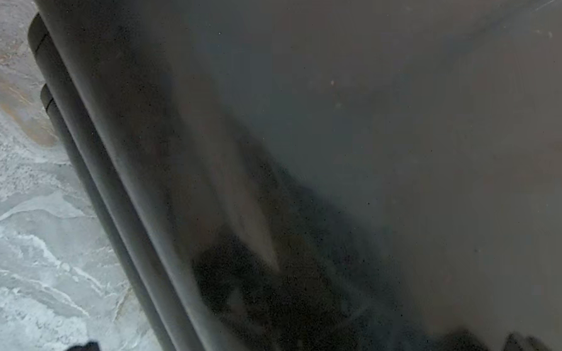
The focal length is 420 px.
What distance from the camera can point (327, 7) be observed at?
10.8cm

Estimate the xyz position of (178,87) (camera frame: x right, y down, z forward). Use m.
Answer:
(-0.021, -0.017, 0.085)

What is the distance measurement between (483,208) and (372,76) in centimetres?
4.5

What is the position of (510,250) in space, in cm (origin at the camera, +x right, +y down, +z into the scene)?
(6.2, 1.9, 11.4)

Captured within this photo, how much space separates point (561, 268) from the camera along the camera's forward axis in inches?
4.87

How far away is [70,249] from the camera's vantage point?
0.236 meters

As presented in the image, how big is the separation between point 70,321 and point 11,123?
10.2 centimetres

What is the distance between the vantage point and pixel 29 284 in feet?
0.743

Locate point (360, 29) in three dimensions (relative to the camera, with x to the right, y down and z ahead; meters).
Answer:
(0.022, -0.038, 0.111)

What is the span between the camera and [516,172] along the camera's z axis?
0.418 feet

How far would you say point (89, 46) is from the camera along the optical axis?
3.53 inches

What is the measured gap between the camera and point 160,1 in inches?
3.41

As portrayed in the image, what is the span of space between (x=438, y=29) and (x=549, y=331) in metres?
0.084

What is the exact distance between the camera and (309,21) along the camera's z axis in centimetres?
10.4

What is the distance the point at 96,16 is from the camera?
3.46 inches

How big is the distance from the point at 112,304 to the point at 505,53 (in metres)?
0.220

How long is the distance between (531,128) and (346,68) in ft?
0.248
